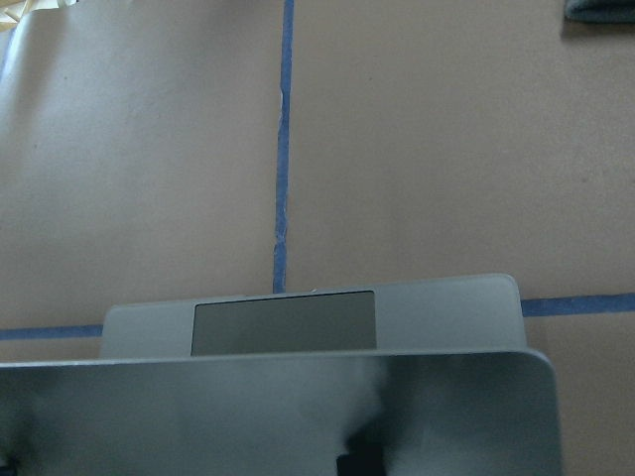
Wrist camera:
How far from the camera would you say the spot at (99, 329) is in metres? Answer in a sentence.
It's about 0.378 m away.
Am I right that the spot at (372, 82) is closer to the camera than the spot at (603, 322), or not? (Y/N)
N
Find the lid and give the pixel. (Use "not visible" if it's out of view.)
(247, 407)
